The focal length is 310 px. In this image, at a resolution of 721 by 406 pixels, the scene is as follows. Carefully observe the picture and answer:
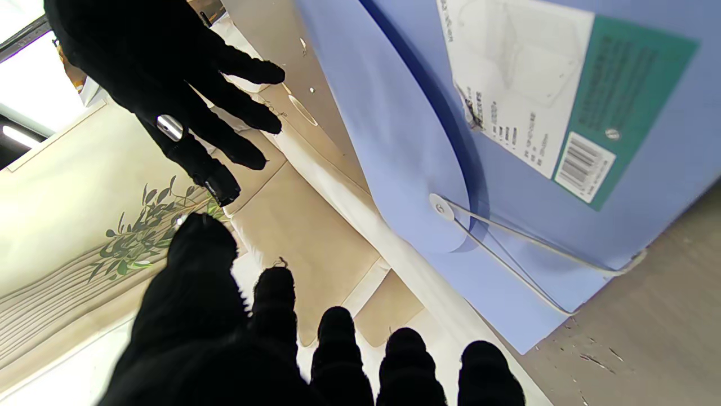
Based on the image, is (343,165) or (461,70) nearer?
(461,70)

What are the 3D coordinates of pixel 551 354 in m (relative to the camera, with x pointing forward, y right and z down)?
(0.311, 0.207, 0.148)

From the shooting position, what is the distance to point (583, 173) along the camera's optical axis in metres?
0.117

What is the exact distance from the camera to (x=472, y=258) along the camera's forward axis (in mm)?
257

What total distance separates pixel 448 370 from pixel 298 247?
0.367 metres

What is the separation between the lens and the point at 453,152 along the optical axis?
7.06 inches

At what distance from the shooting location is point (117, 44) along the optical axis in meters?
0.182

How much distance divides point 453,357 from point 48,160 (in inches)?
52.41

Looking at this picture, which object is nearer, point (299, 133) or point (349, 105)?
point (349, 105)

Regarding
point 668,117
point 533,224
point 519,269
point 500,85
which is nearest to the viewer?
point 668,117

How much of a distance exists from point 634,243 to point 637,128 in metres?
0.056

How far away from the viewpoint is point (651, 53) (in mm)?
73

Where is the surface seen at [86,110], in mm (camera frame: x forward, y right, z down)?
(1071, -925, -344)

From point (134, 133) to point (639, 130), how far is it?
1.212m

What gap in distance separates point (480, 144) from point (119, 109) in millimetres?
1274

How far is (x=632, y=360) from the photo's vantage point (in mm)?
192

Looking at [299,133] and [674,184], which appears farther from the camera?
[299,133]

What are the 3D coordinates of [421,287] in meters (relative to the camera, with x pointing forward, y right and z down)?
(0.559, 0.131, 0.142)

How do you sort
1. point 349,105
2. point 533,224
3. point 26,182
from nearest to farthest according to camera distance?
point 533,224
point 349,105
point 26,182

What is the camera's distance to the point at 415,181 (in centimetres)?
25.4

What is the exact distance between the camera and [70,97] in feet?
9.969

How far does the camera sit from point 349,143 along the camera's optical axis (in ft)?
1.845

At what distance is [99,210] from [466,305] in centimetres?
100.6
